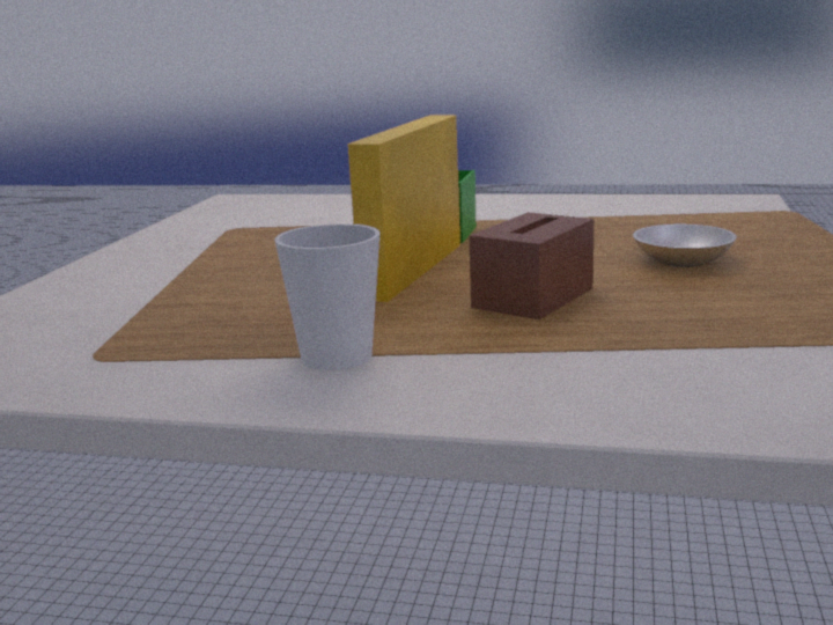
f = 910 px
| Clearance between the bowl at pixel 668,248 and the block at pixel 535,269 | 8 cm |
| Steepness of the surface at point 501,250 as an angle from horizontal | 90 degrees |
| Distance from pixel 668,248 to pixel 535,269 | 18 cm |
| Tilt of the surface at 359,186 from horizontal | 90 degrees |
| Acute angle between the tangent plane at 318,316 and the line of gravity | 7 degrees |
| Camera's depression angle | 18 degrees |
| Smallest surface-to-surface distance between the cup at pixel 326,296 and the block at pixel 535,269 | 11 cm |
